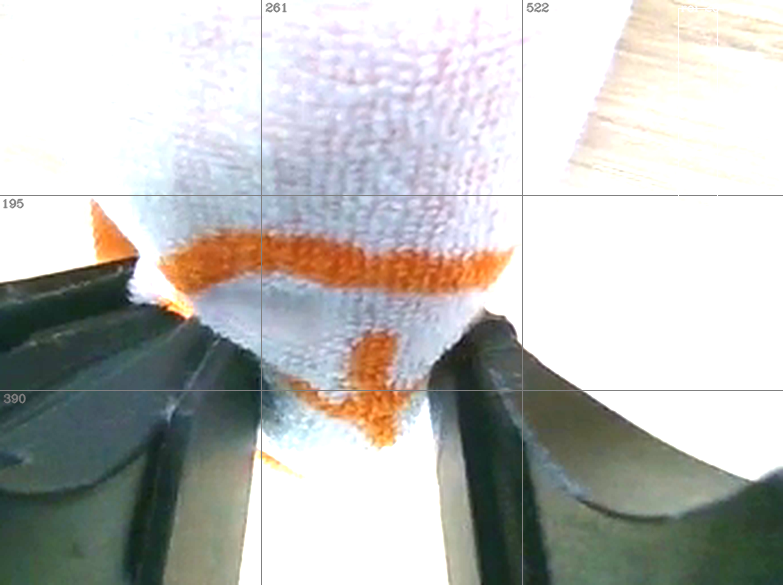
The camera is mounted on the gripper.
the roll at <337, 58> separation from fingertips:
8.2 centimeters.
